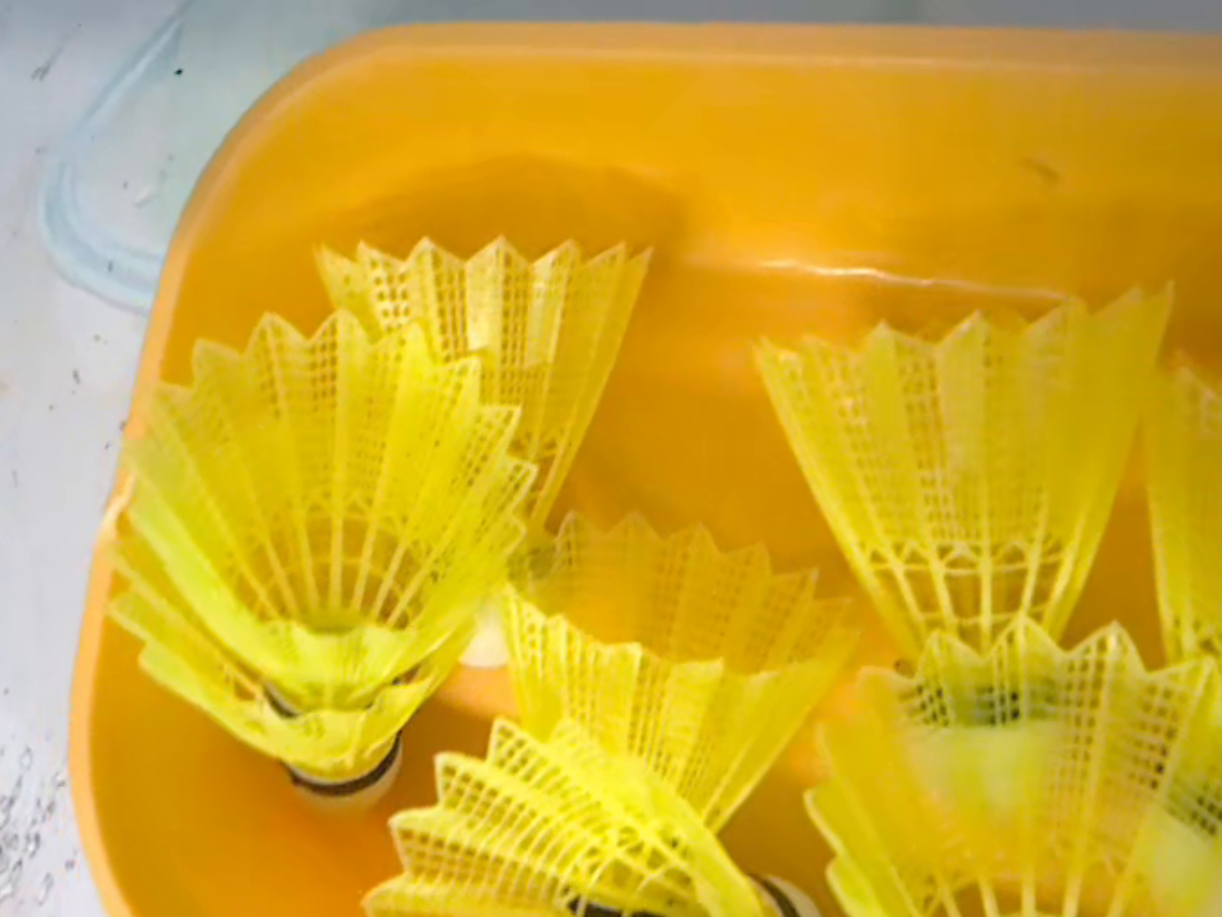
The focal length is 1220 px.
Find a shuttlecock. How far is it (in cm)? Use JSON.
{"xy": [968, 434], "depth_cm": 18.0}
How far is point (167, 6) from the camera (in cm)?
33.7
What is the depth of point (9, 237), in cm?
35.6
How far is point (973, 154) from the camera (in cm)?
18.8
